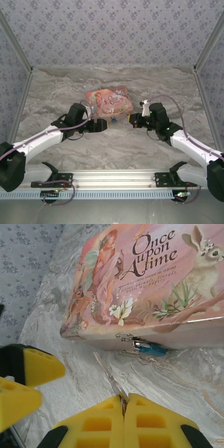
[request] the depth at the surface at (109, 349)?
A. 30 centimeters B. 16 centimeters
[reply] A.
[request] What is the depth value of the pink box at (173, 275)?
A. 9 centimeters B. 17 centimeters
[reply] B.
[request] Is the surface at (109, 386) nearer to the camera than the marble table at (195, 382), or the other way round?
A. the surface at (109, 386) B. the marble table at (195, 382)
[reply] B.
